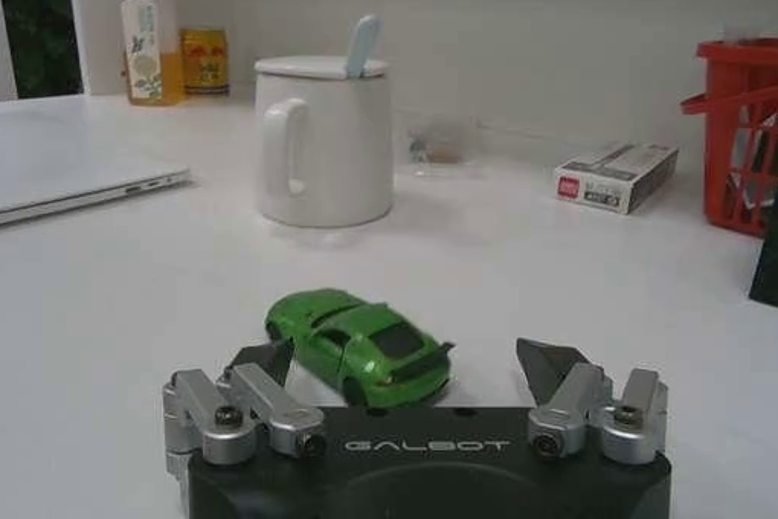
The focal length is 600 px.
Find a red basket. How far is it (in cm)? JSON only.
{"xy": [755, 77], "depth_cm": 34.8}
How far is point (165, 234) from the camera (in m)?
0.35
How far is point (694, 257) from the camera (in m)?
0.35
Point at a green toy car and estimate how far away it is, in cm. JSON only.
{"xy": [359, 344], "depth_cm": 20.3}
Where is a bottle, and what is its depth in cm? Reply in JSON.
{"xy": [151, 38], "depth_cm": 70.9}
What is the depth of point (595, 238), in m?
0.37
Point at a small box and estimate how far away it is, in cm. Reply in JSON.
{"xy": [617, 176], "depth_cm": 42.2}
